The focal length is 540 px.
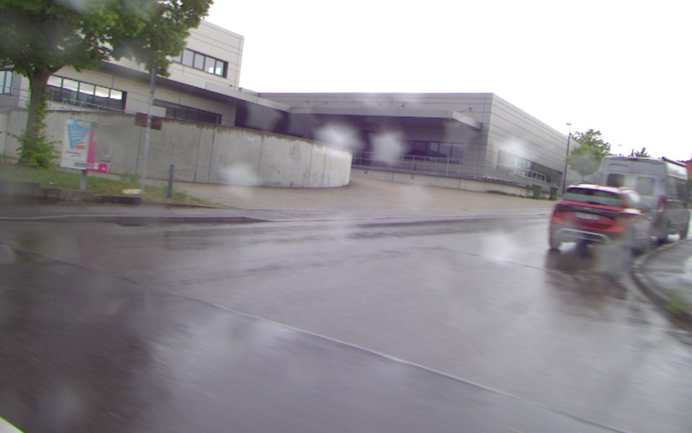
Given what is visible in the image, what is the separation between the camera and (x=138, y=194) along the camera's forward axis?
497 inches

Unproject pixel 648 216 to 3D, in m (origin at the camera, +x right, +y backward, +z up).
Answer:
(7.40, -12.90, 0.00)

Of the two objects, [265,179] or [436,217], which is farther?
[265,179]

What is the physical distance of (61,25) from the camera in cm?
1361

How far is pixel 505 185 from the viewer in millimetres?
37132

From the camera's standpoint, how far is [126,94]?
35971mm

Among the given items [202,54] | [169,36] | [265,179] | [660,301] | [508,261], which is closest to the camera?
[660,301]

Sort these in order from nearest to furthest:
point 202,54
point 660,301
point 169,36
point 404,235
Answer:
1. point 660,301
2. point 404,235
3. point 169,36
4. point 202,54

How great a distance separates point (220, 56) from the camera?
136 feet

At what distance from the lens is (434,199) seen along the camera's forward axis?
26239mm

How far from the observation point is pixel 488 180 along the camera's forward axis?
3675 cm

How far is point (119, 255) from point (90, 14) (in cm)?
652

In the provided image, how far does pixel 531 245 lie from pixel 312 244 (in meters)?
5.67

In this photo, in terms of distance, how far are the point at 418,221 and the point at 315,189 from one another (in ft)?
29.5

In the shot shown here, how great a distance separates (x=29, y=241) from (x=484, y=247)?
8.44 m

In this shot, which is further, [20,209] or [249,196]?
[249,196]

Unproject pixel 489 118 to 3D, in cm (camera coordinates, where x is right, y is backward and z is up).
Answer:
(1070, -3937, 700)

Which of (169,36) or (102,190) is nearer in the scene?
(102,190)

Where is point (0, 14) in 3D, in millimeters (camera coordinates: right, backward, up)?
(-8907, -14059, 5037)

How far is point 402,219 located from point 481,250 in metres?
5.20

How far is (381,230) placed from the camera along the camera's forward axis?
42.7 ft

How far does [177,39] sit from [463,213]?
39.0 feet

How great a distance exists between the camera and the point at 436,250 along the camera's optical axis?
1054 cm
